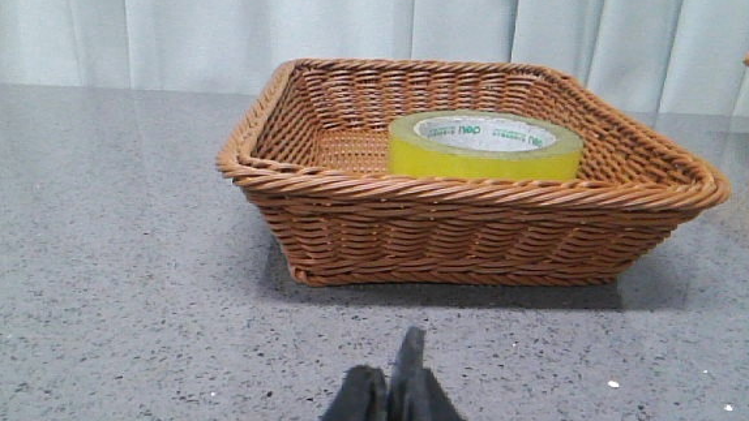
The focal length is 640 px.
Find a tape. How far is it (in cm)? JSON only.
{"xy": [423, 140], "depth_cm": 34.5}
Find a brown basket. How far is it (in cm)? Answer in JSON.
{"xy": [350, 222], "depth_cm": 28.9}
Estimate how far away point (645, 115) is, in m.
0.756
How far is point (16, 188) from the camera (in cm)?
43.2
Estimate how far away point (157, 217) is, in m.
0.399
